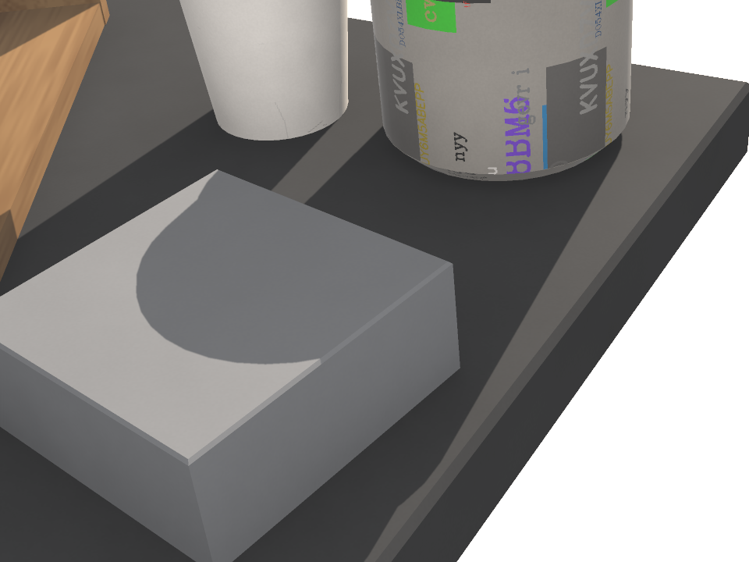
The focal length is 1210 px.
1. Please compute the straight-line distance between the surface at column 700, row 54 and the surface at column 252, row 94. (Unit: millimetres)
around 2133 millimeters
2. Please compute the straight-line distance between the surface at column 569, row 314 and the surface at column 154, row 431. (Unit: millimetres)
around 124 millimeters
3. Please compute the straight-line distance between the surface at column 261, row 99 and the surface at column 127, row 270. (Unit: millimetres)
around 125 millimeters
4. What distance is the surface at column 252, row 94 from the camera at? (Unit: millimetres)
around 405 millimeters
